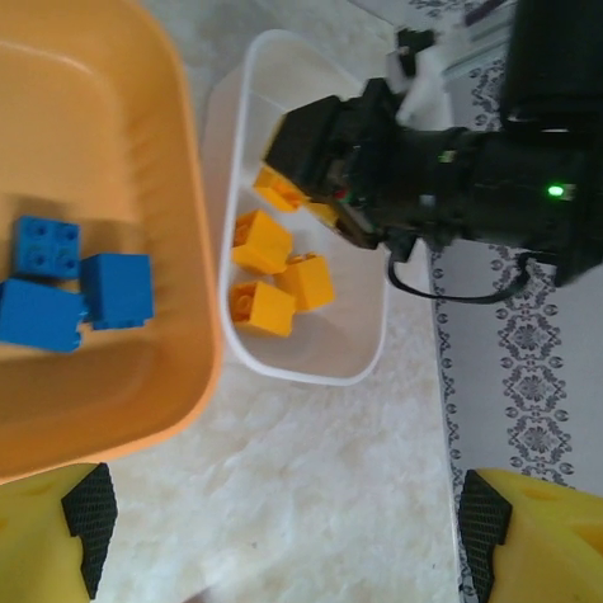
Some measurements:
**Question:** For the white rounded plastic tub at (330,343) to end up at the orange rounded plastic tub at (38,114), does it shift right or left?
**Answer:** left

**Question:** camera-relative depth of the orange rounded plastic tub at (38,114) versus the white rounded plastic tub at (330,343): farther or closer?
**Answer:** closer

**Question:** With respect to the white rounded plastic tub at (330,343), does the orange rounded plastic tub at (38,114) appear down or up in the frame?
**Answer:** up

